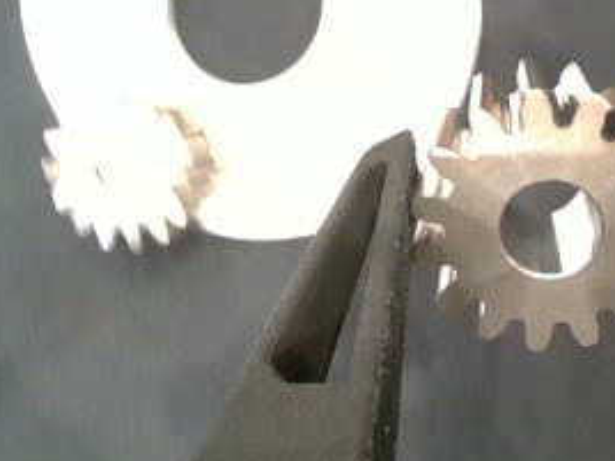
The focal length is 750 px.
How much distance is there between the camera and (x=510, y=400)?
9.40 inches

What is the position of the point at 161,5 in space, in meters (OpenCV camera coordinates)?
(-0.042, -0.068, 0.236)

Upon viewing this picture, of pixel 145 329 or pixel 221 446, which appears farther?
pixel 145 329

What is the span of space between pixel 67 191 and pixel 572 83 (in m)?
0.155

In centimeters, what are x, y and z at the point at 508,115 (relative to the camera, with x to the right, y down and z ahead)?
(3.0, -1.7, 10.9)

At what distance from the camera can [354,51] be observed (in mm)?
223

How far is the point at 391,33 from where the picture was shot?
219 mm

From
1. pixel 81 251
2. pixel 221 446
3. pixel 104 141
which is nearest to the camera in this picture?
pixel 221 446

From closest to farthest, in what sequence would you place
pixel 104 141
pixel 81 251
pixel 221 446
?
pixel 221 446 → pixel 104 141 → pixel 81 251

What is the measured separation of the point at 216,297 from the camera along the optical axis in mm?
257

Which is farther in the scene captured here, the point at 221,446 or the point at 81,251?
the point at 81,251

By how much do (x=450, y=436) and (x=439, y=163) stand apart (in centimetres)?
16.3

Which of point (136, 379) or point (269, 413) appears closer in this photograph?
point (269, 413)

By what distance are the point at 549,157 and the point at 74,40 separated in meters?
0.183

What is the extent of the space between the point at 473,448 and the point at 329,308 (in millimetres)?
175

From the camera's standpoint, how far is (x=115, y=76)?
0.244 metres

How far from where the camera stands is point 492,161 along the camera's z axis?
105 mm

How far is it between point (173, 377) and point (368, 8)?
0.454 feet

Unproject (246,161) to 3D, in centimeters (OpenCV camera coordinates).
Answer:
(-1.7, -2.2, 23.9)

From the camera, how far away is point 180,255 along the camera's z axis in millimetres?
257

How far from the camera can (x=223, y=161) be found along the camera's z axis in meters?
0.241

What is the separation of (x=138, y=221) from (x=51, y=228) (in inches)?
2.30

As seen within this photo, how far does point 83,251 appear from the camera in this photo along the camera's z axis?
265 mm
